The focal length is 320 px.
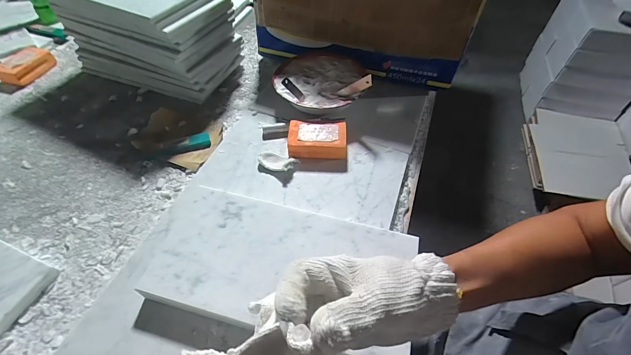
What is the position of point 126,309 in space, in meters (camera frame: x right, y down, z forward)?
(-0.220, 0.154, 0.369)

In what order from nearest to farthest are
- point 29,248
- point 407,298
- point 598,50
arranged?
1. point 407,298
2. point 29,248
3. point 598,50

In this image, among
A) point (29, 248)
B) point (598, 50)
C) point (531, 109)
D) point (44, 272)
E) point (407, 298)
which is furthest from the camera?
point (531, 109)

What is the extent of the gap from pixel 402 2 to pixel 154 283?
0.562m

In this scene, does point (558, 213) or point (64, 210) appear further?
point (64, 210)

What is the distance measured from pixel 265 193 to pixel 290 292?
0.277 metres

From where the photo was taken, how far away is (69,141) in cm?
56.3

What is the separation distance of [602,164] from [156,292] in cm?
164.9

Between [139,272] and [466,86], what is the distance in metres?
1.911

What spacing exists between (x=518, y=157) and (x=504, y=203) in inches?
11.46

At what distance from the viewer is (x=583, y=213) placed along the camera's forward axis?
0.311 m

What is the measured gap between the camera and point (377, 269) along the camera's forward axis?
0.779ft

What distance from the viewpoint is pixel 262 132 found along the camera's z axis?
54.0 cm

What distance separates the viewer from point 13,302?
0.370m

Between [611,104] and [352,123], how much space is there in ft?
4.970

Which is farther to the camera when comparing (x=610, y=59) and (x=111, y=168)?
(x=610, y=59)

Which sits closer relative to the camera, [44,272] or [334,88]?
[44,272]

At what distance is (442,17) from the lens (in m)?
0.535

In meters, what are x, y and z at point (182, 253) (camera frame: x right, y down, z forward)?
(-0.161, 0.092, 0.383)

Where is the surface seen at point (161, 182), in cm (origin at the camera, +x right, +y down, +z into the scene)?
(-24.3, 0.8, 49.9)

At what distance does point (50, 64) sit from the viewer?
70.1 centimetres

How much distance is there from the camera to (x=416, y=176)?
1.691ft

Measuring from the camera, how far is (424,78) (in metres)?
0.606
